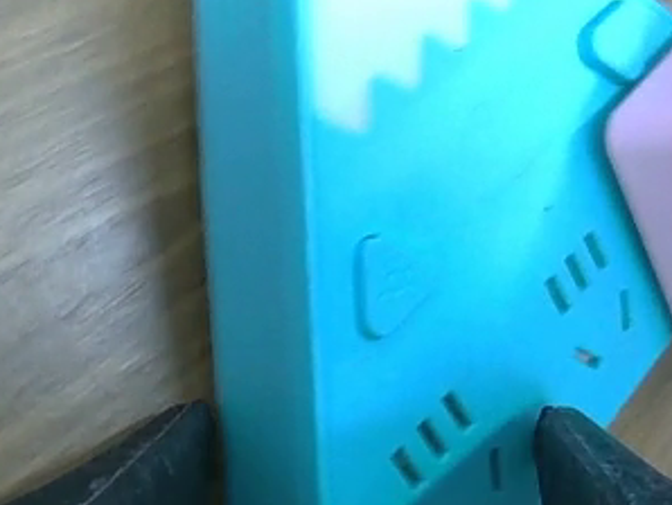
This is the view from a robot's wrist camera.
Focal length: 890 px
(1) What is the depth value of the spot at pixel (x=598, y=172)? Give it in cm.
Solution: 15.3 cm
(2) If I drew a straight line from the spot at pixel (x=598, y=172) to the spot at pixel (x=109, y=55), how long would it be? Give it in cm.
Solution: 8.7 cm
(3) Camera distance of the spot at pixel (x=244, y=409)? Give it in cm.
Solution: 13.5 cm
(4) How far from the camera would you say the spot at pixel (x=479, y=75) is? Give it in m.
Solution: 0.137 m
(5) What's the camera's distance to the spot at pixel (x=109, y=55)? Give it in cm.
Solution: 15.8 cm
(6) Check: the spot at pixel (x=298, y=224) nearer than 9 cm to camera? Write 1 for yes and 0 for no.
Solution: 0
